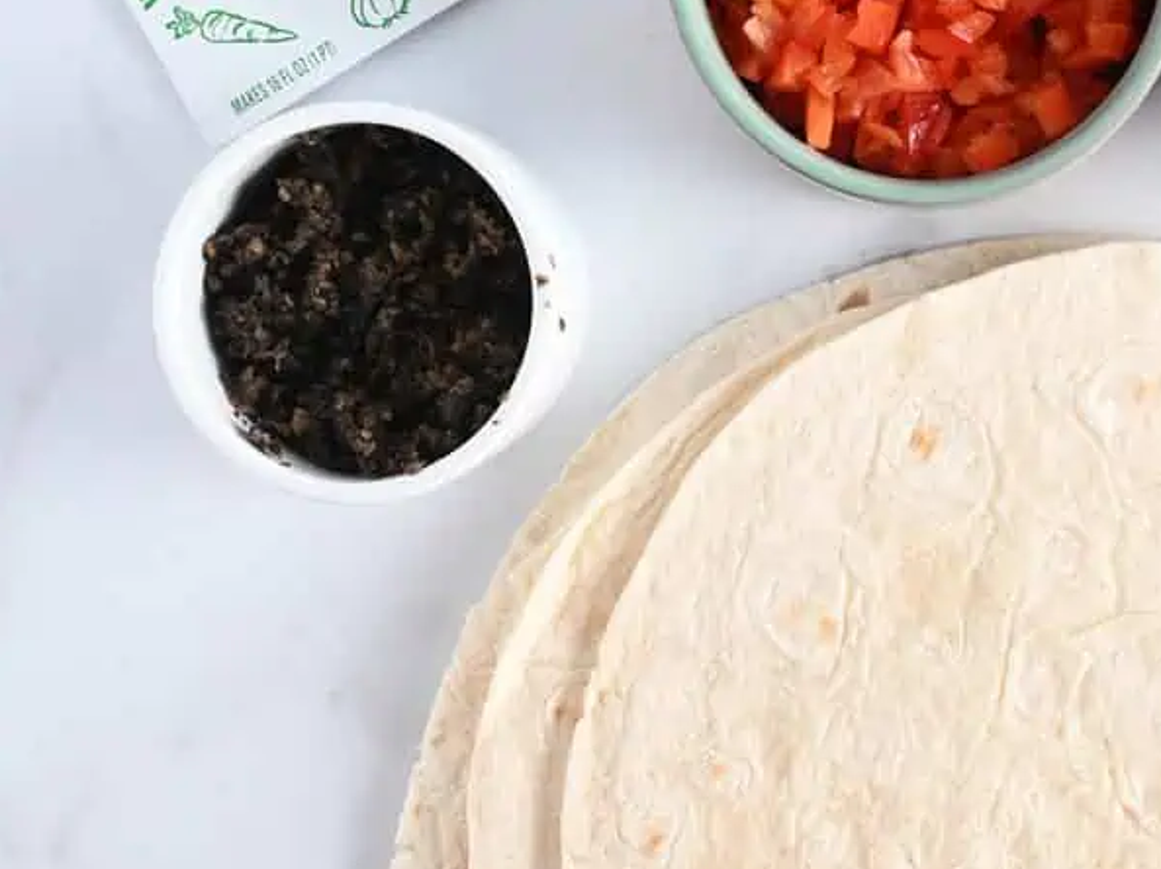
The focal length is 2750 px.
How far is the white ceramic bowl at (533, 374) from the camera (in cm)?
54.9
